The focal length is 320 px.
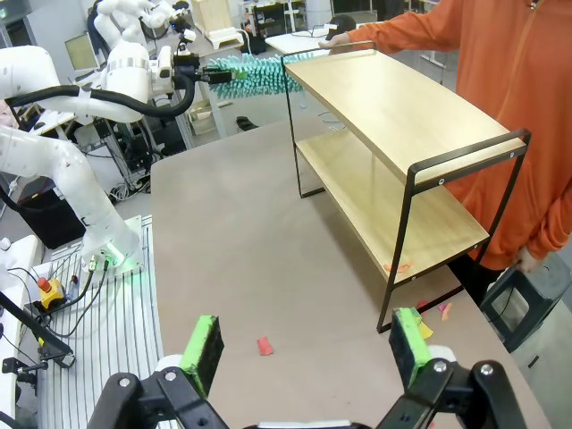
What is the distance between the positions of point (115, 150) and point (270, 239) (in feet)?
6.45

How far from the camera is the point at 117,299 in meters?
0.83

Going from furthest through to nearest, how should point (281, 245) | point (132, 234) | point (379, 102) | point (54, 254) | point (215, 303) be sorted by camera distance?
point (54, 254) > point (132, 234) > point (281, 245) > point (215, 303) > point (379, 102)

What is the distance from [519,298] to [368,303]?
122.6cm

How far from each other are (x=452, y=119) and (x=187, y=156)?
0.85 meters

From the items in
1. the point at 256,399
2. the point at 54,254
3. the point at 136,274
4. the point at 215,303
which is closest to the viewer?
the point at 256,399

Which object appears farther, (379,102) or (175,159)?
(175,159)

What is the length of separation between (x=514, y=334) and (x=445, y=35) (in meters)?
1.25

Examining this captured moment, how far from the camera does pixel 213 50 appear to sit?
1.79m

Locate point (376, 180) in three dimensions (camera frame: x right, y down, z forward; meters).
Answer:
(0.170, -0.075, 0.572)

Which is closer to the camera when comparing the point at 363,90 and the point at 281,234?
the point at 363,90

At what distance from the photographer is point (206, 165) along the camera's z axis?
0.97 m

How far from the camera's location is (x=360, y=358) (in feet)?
1.68

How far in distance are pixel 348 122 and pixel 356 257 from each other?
340 millimetres

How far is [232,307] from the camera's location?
0.62 metres

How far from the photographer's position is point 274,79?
76.7cm

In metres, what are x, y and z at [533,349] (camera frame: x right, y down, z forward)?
(1.153, 0.593, 1.085)

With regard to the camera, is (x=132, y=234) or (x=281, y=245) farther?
(x=132, y=234)

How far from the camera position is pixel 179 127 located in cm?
245.8

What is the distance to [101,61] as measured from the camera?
2295 millimetres

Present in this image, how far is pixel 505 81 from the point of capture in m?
0.44

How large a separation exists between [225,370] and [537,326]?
1391mm

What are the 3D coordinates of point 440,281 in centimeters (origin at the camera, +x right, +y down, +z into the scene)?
(31.2, 11.9, 58.7)
